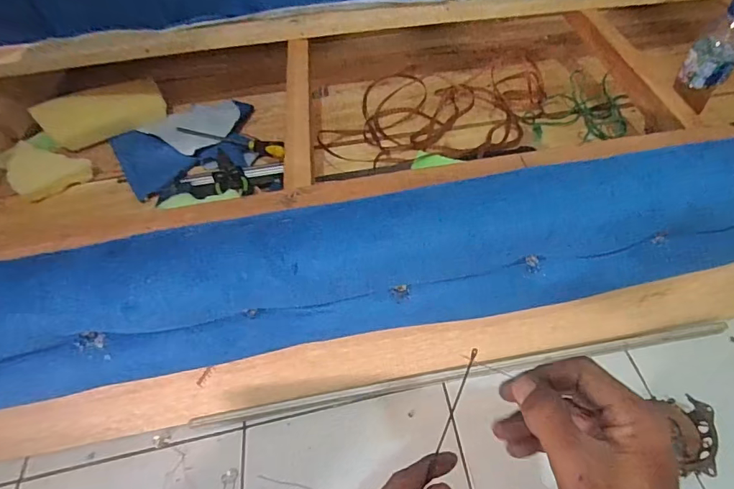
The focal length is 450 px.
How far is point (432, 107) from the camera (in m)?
0.772
